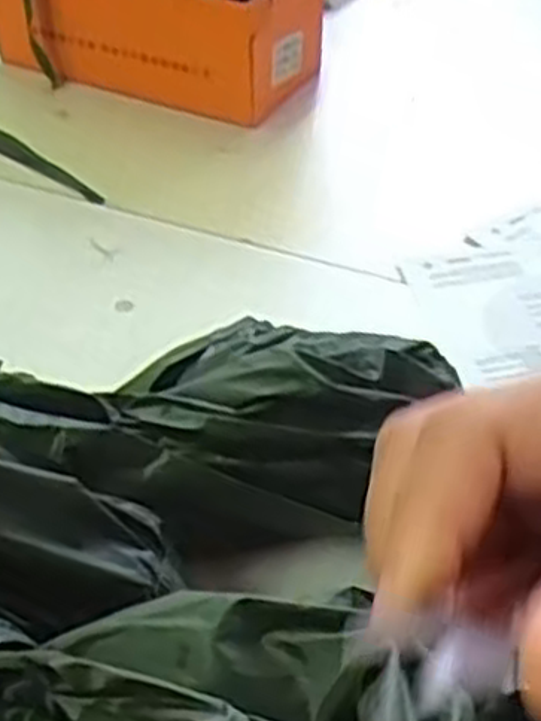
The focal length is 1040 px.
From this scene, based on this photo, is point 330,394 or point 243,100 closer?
point 330,394

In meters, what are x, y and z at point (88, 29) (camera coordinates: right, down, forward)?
(-0.167, -0.302, 1.017)

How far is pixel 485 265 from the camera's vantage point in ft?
2.798

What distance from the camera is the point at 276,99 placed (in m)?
1.032

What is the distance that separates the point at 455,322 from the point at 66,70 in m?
0.505

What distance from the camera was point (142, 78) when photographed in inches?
40.46

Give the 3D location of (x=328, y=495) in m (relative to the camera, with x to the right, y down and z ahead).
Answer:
(0.033, 0.076, 0.576)

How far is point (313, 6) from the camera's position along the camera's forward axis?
1025mm

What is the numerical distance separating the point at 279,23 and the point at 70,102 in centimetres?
21.2

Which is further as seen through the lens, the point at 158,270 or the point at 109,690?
the point at 158,270

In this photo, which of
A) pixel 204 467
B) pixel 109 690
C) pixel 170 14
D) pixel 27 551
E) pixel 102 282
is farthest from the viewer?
pixel 170 14

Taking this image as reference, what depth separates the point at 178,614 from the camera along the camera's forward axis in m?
0.413

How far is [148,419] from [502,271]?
402mm

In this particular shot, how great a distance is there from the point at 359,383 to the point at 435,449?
15.52 inches

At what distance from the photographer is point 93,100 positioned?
3.345 feet

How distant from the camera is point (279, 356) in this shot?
0.562 meters

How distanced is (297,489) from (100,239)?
37.8cm

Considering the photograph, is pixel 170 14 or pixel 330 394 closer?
pixel 330 394

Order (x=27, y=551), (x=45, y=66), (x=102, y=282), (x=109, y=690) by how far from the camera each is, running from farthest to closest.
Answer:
(x=45, y=66)
(x=102, y=282)
(x=27, y=551)
(x=109, y=690)

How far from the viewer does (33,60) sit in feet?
3.506

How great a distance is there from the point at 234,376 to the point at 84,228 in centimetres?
36.2

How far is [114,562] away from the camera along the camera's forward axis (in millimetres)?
468

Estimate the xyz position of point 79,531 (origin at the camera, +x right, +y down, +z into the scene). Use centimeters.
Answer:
(-8.5, 7.7, 46.2)
